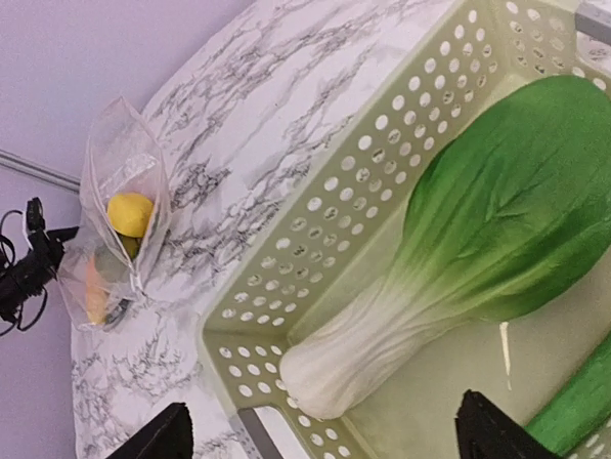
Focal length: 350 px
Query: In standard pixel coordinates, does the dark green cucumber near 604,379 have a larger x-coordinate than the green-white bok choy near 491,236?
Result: Yes
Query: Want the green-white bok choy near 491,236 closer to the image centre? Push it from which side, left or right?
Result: Right
